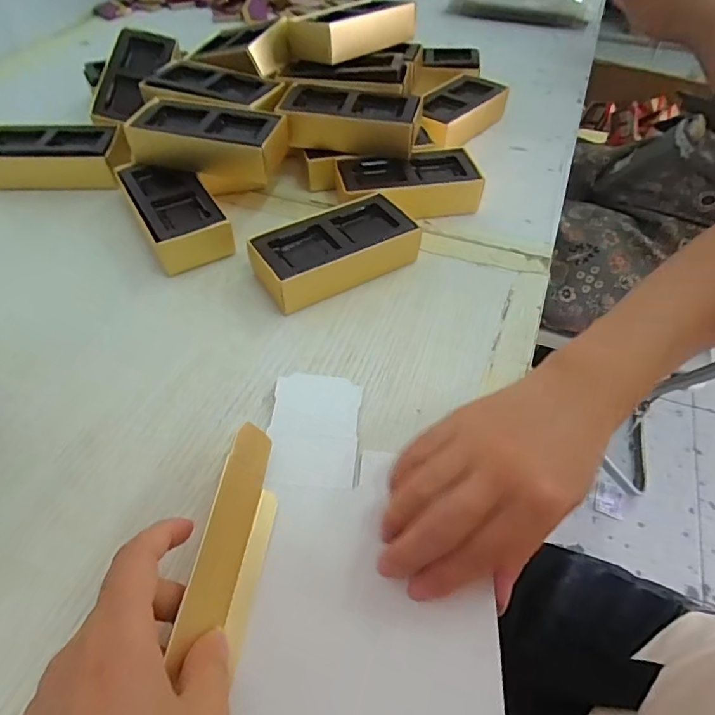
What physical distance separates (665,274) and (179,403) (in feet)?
0.991

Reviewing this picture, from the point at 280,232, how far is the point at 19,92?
488 millimetres

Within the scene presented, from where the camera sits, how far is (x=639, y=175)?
0.701m

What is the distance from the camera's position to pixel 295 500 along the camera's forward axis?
266 mm

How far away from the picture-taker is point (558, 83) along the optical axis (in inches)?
23.07

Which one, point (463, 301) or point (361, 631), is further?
point (463, 301)

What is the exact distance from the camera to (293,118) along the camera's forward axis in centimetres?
40.6

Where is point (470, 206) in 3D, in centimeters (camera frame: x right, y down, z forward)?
(9.3, -12.6, 41.8)

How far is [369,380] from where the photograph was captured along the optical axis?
0.316 m

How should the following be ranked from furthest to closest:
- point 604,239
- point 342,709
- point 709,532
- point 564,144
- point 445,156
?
point 709,532
point 604,239
point 564,144
point 445,156
point 342,709

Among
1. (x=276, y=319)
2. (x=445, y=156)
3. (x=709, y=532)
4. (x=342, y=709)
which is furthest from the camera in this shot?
(x=709, y=532)

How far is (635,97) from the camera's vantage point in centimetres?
130.2

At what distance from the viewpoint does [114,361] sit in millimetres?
328

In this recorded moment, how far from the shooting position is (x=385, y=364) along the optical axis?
32.3 centimetres

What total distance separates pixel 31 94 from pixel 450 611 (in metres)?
0.724

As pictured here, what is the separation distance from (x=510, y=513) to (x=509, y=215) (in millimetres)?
291

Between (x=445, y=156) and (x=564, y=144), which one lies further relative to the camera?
(x=564, y=144)

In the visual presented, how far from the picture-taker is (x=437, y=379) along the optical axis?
1.046ft

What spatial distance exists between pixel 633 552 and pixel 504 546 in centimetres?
94.2

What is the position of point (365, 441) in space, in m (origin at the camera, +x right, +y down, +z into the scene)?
(0.005, 0.048, 0.289)

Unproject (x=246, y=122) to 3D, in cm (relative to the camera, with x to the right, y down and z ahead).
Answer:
(-9.0, -19.0, 40.5)

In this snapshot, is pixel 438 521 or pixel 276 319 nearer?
pixel 438 521

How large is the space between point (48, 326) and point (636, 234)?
67.8cm
